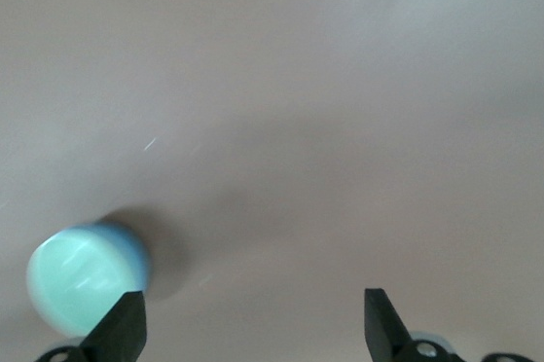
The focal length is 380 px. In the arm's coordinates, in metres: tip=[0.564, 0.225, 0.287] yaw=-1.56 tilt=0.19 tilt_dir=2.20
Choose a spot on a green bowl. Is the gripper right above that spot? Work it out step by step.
Green bowl: at (77, 284)
Spot straight below the gripper: (307, 154)
Error right in the picture ≈ -0.267 m
Error up in the picture ≈ -0.147 m
Picture right, in the arm's axes = (cos(yaw), sin(yaw)) = (cos(-1.56), sin(-1.56)) = (0.011, -1.000)
Picture up, in the arm's axes = (-sin(yaw), cos(yaw)) = (1.000, 0.011)
Move = error right × picture right + error up × picture up = -0.267 × (0.011, -1.000) + (-0.147) × (1.000, 0.011) = (-0.150, 0.265) m
Target = tip + move = (0.564, 0.225) + (-0.150, 0.265) = (0.414, 0.490) m
Length of the move = √((-0.150)² + 0.265²) = 0.305 m
Lined up (within 0.02 m)? 0.305 ≥ 0.02, so no
